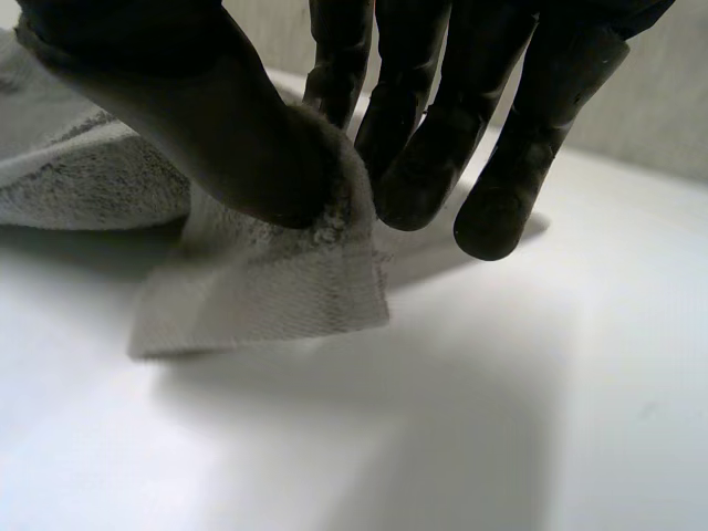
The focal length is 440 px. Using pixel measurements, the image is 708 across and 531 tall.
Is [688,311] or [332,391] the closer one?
[332,391]

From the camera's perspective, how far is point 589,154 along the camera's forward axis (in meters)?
0.555

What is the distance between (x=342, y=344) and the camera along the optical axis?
24.1cm

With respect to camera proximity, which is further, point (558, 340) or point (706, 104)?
point (706, 104)

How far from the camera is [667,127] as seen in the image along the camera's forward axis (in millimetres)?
503

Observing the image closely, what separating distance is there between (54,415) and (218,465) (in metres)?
0.077

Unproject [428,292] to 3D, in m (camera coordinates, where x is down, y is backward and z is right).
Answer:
(0.020, -0.285, 0.051)

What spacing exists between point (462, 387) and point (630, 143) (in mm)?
463

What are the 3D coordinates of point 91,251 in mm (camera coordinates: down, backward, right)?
(-6, -268, -160)

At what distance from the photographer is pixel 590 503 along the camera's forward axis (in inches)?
7.30

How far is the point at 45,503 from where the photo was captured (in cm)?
16.3

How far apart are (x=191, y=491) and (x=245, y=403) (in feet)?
0.144

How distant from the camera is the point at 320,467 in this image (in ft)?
0.614

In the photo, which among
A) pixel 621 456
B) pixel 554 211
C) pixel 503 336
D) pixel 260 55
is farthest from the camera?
pixel 260 55

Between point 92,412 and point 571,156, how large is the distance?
21.76 inches

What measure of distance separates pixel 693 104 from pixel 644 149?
6.3cm

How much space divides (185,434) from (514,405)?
160mm

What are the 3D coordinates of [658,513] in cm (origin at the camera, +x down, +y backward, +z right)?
(10.7, -18.4, 13.1)

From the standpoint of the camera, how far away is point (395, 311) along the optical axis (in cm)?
26.8

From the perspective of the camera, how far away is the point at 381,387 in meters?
0.223

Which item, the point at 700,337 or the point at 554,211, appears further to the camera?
the point at 554,211

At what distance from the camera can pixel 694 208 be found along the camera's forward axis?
0.446 metres

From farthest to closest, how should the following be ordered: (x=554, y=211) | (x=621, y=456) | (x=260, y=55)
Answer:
(x=260, y=55), (x=554, y=211), (x=621, y=456)
